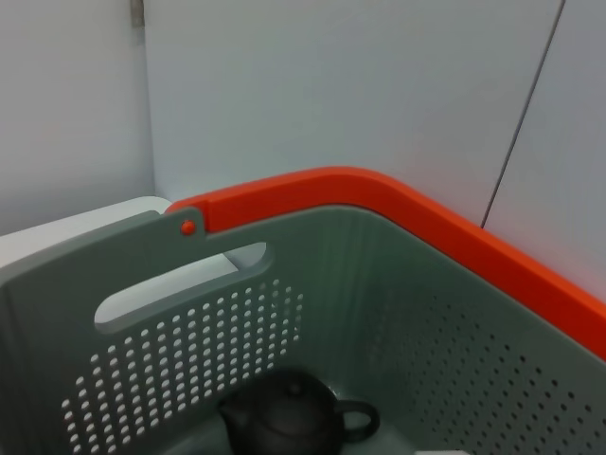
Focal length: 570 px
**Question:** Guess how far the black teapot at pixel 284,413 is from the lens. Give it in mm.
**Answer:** Approx. 377 mm

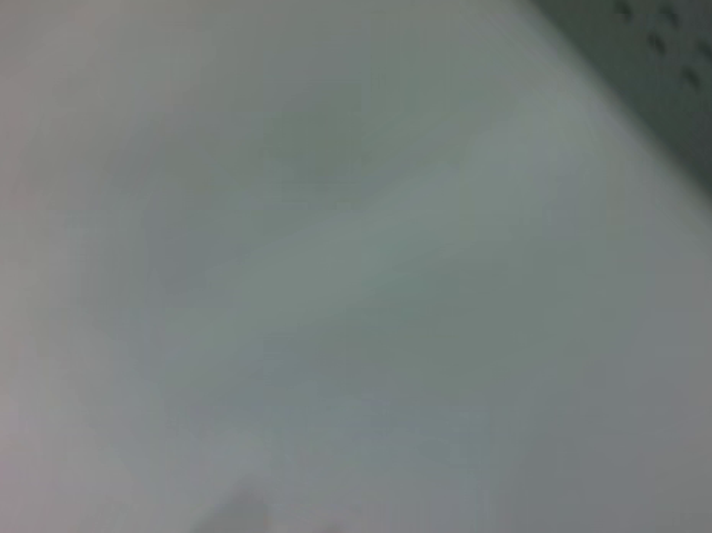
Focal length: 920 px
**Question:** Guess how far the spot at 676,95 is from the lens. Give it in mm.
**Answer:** Approx. 205 mm

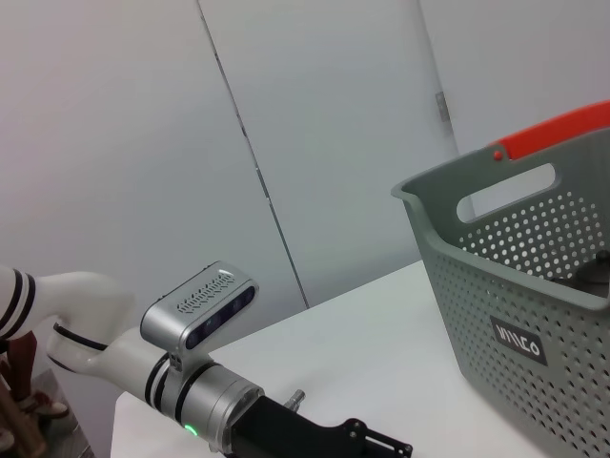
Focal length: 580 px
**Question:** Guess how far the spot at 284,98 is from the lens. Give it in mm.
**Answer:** Approx. 853 mm

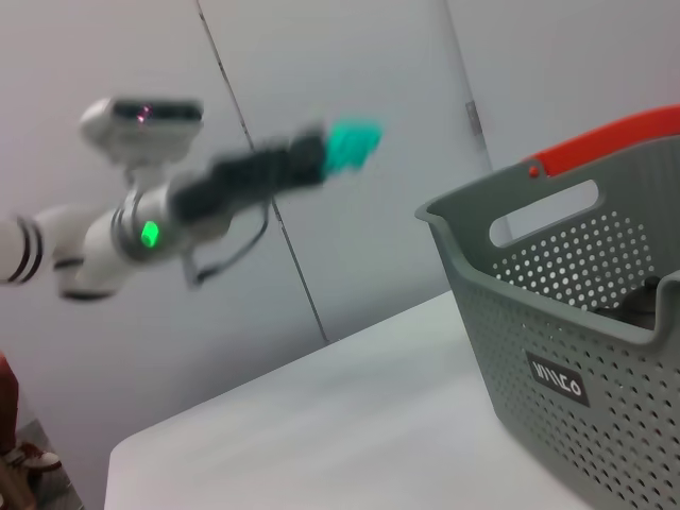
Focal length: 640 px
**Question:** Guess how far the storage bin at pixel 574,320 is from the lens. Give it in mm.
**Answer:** Approx. 327 mm

